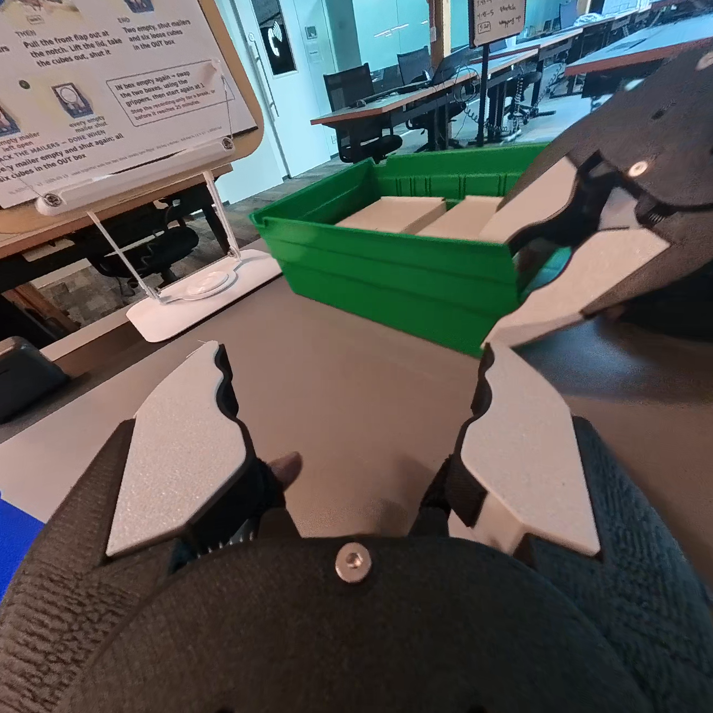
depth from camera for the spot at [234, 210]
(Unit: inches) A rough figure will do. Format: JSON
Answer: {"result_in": 160}
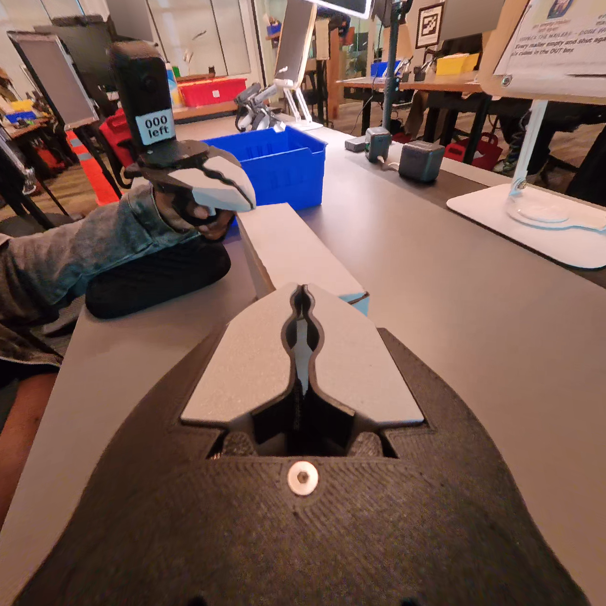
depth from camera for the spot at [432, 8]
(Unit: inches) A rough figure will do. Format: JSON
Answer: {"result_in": 104}
